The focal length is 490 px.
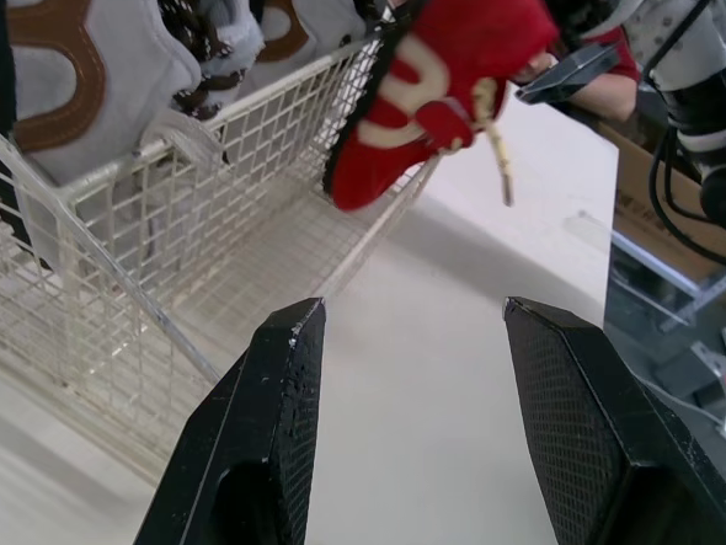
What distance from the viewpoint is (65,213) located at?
0.427ft

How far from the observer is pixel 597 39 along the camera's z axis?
0.285 meters

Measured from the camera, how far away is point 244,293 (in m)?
0.287

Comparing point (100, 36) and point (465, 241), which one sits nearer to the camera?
point (100, 36)

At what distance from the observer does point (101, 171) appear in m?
0.138

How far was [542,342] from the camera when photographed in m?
0.083

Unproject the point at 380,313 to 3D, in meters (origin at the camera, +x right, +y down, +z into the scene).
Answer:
(0.012, 0.027, 0.319)

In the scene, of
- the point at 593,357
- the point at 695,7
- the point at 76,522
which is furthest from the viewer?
the point at 695,7

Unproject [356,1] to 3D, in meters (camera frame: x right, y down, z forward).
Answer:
(-0.003, -0.134, 0.241)

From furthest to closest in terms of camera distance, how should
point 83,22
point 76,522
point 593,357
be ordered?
point 76,522
point 83,22
point 593,357

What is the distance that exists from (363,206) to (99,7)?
0.168 meters

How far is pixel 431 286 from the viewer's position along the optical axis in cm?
35.5

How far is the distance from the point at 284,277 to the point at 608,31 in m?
0.238

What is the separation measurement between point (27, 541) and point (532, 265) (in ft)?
1.255

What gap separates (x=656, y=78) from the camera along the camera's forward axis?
32.0 cm

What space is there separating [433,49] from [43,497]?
9.58 inches

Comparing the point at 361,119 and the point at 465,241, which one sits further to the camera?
the point at 465,241

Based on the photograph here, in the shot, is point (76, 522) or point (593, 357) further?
point (76, 522)

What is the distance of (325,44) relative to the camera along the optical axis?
0.245 metres

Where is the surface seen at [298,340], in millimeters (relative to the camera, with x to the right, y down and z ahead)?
(-10, 11, 78)

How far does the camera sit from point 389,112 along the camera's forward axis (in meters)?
0.232

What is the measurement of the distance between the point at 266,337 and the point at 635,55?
0.343m

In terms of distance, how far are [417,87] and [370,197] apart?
0.070m
